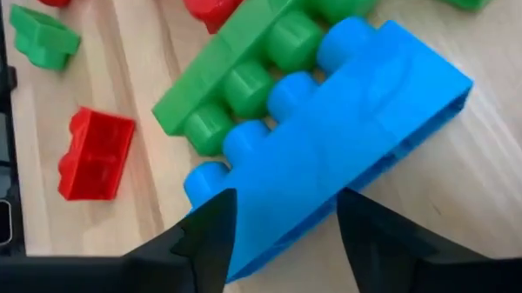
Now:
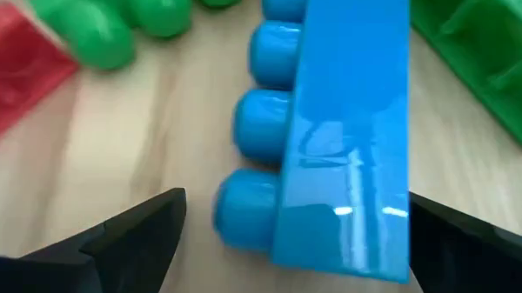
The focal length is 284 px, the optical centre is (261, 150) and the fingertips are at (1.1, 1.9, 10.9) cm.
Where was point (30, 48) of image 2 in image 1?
[107, 125]
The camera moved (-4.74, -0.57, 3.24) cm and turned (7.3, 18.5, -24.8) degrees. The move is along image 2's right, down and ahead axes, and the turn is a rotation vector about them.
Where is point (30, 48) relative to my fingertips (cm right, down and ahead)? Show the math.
Same point in image 1: (107, 125)
Lens distortion: small
With the camera's turn undone = (107, 125) rotated by (-7.3, -18.5, 24.8) degrees = (-8, 58)
Shift in x = -8 − 30 = -38 px
Pixels from centre = -8 − 261 = -269 px
Depth = (focal length × move right − pixels from centre × move ahead) ÷ shift = (284 × (-4.74) − (-269) × 3.24) ÷ (-38) = (-1346.16 − (-871.56)) ÷ (-38) = -474.6 ÷ (-38) = 12.5 cm
Right of the camera ≈ -10.3 cm
Down from the camera ≈ -4.6 cm
From the fingertips = (right, down, depth) − fingertips = (-10.3, -4.6, 12.5) − (1.1, 1.9, 10.9) = (-11.4, -6.5, 1.6) cm
Between the fingers? no
